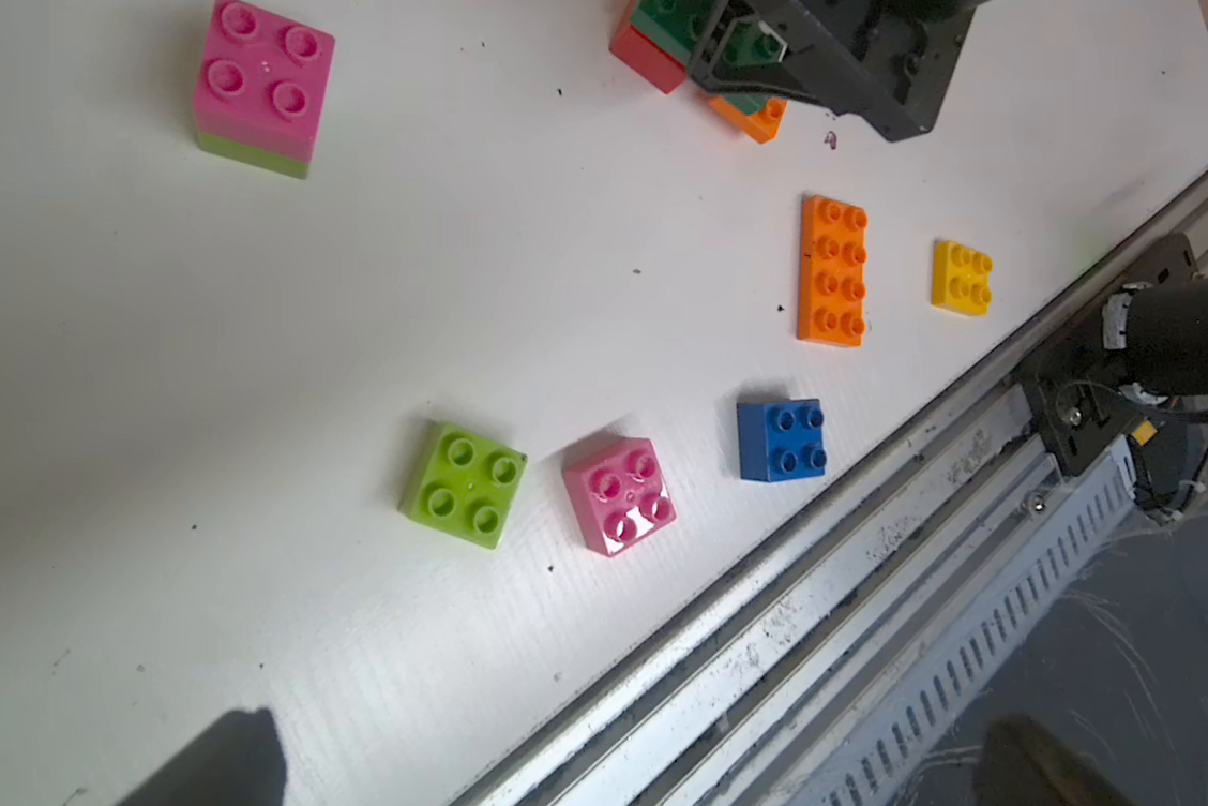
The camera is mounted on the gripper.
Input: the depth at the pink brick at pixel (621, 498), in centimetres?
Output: Approx. 26 centimetres.
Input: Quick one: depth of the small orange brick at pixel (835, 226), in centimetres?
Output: Approx. 33 centimetres.
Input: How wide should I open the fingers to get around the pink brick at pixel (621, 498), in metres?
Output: Approx. 0.03 metres.
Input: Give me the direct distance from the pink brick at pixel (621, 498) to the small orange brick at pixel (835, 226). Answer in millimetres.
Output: Approx. 161 millimetres.
